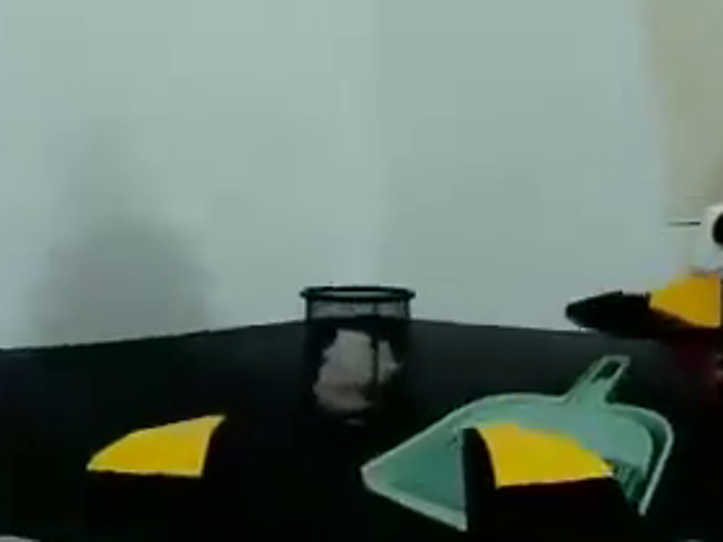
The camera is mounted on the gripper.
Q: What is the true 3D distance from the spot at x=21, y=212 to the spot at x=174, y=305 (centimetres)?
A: 23.7 cm
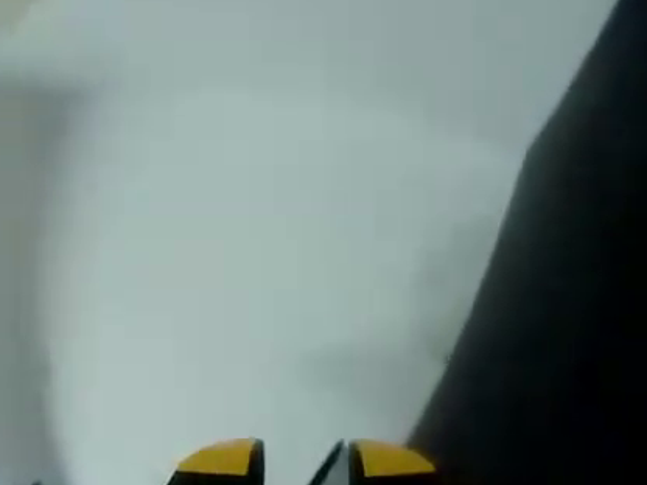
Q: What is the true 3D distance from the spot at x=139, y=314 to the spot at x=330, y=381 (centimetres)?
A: 54.9 cm
